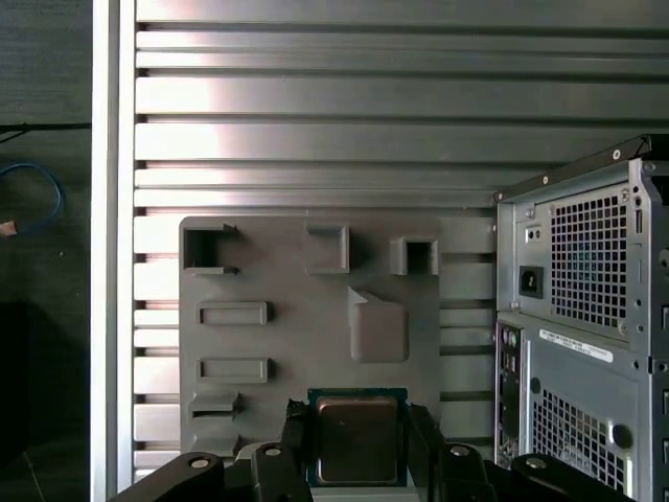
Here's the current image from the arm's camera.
Input: What's the distance to the small square silver-grey cpu at <358, 438> from the camera position (cm)?
Output: Roughly 14.9 cm
Input: How far away from the viewer does the spot at pixel <186, 53> sit (cm)?
Output: Roughly 35.3 cm
Input: distance camera the spot at pixel <98, 28>
I need it in cm.
Output: Roughly 35.2 cm
Input: Check if the spot at pixel <607, 218> is closer to camera than the spot at pixel <63, 316>. Reply YES or NO.
Output: YES
Input: Please tell me the depth of the spot at pixel <538, 83> as seen from the camera. I need it in cm.
Output: Roughly 36.0 cm
Input: What's the camera depth reading for the spot at pixel <86, 303> (cm)?
Output: Roughly 117.5 cm
